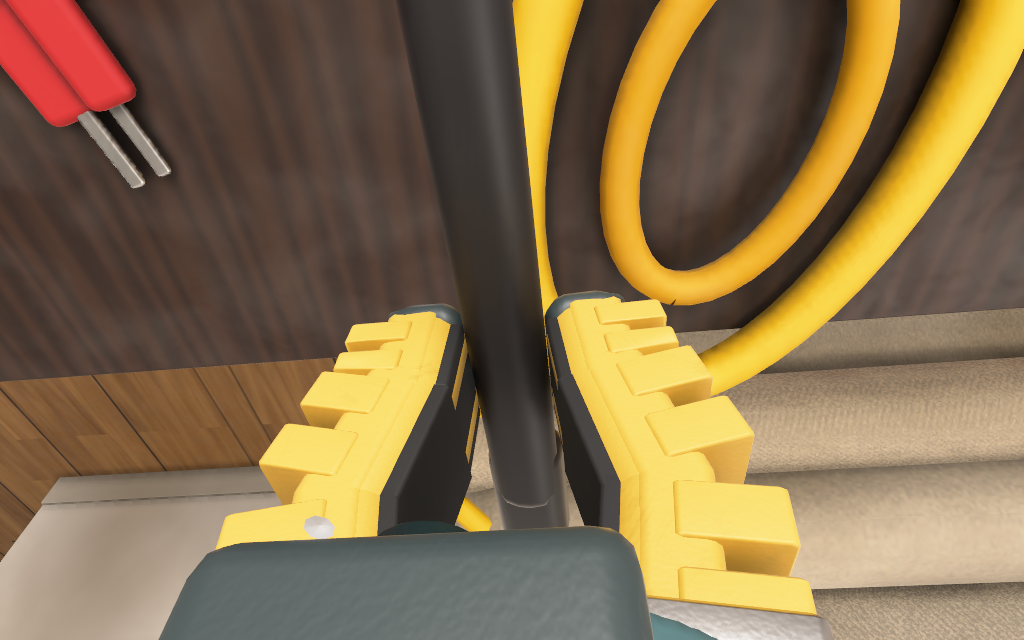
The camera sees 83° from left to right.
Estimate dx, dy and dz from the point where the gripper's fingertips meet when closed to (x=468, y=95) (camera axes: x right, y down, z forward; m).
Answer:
(-0.007, -0.050, -0.039)

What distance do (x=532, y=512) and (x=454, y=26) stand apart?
0.404 ft

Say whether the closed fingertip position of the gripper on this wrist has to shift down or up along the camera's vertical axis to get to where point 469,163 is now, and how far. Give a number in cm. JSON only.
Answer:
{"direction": "up", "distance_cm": 4.1}

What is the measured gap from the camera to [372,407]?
0.342 ft

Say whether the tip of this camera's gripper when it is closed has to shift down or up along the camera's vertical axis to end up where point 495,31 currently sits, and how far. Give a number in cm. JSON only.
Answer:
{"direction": "up", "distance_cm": 5.8}

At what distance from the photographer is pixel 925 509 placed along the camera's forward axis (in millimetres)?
790

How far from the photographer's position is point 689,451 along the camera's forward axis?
89 mm

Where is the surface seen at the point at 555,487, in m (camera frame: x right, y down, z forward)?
(0.012, 0.045, 0.155)

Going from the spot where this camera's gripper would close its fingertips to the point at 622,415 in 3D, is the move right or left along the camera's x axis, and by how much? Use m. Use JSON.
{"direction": "right", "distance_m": 0.019}

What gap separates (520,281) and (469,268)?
10 millimetres

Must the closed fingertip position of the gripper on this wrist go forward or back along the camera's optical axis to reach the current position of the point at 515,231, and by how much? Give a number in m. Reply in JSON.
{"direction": "back", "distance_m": 0.023}

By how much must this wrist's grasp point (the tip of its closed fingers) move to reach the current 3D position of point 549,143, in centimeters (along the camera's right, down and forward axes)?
(1.8, -9.7, 14.0)

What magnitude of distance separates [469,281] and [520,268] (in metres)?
0.010

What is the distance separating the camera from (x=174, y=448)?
5.391ft

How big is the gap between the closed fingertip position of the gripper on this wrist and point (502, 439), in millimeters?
18

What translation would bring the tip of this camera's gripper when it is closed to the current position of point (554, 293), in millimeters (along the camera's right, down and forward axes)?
(23, -28, 175)

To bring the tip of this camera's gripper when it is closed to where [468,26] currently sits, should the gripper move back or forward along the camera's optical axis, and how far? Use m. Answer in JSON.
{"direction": "back", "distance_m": 0.045}

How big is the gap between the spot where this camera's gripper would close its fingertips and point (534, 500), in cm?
4.2

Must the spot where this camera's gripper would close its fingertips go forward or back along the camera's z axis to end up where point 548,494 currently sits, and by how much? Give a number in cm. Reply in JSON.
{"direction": "forward", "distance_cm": 2.5}

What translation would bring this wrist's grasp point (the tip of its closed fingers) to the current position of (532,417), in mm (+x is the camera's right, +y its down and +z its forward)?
(5, 8, 5)
